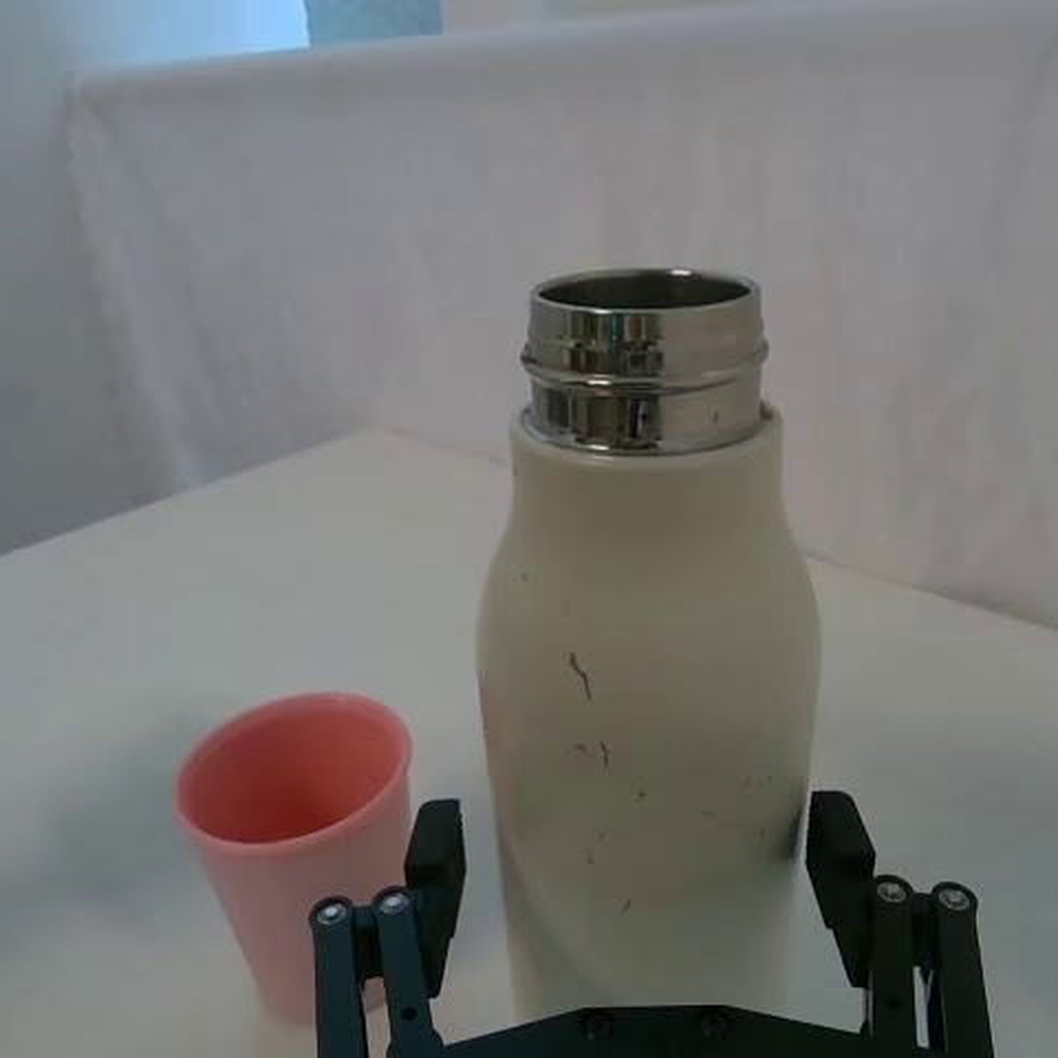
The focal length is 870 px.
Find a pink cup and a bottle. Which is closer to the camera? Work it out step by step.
Pink cup: at (294, 794), depth: about 28.8 cm
Bottle: at (651, 627), depth: about 13.9 cm
Comparison: 13.9 < 28.8
Closer to the camera: bottle
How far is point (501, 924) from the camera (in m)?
0.30
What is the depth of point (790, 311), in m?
0.48
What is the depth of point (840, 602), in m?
0.49
